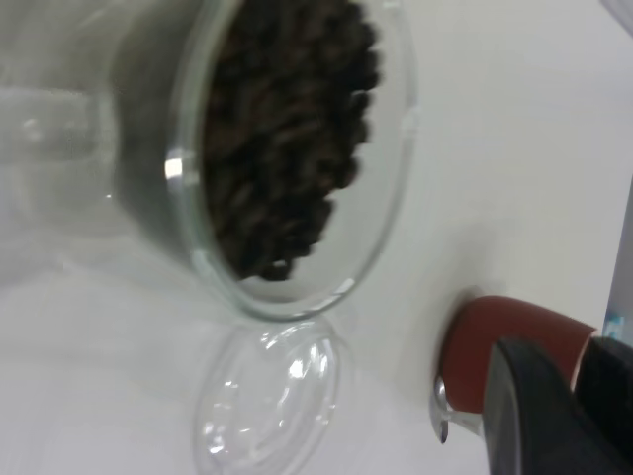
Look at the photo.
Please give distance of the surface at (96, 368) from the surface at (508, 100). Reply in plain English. distance from the surface at (96, 368) to the surface at (508, 100) is roughly 14.3 inches
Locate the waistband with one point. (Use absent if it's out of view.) absent
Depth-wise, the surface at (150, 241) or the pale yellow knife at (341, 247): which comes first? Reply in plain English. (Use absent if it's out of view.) absent
